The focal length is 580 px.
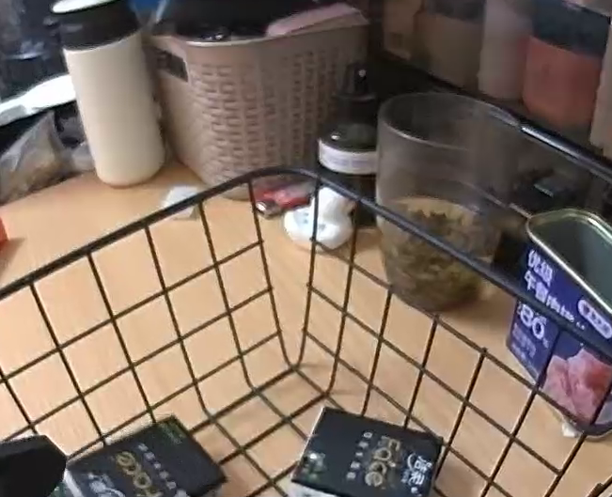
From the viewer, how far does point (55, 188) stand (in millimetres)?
529

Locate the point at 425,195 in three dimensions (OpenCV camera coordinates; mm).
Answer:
(67, -31, 326)

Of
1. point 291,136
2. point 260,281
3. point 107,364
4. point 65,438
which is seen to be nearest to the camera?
point 65,438

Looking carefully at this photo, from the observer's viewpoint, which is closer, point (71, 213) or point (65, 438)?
point (65, 438)

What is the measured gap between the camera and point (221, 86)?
1.363 feet

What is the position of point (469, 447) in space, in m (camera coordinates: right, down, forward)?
(0.087, 0.101, 0.283)

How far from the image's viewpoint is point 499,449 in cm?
28.2

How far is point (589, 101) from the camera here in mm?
299

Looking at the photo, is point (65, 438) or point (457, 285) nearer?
point (65, 438)

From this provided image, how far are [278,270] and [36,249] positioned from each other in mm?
207

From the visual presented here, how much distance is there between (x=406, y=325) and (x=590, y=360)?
0.127 m

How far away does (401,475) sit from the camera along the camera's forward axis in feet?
0.795

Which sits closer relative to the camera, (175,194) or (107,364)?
(107,364)

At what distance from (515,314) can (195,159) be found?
30.4cm

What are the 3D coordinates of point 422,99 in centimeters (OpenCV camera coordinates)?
(7.3, -9.6, 35.5)

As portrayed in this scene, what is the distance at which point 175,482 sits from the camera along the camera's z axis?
240 mm

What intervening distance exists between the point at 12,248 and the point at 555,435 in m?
0.430

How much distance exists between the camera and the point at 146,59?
48.0 cm

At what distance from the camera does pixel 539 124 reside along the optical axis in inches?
13.22

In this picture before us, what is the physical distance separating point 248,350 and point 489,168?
0.567 ft

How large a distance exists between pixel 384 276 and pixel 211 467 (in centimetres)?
19.4

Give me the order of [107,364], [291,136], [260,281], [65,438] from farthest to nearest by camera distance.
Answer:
[291,136] → [260,281] → [107,364] → [65,438]

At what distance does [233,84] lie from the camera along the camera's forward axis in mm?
413
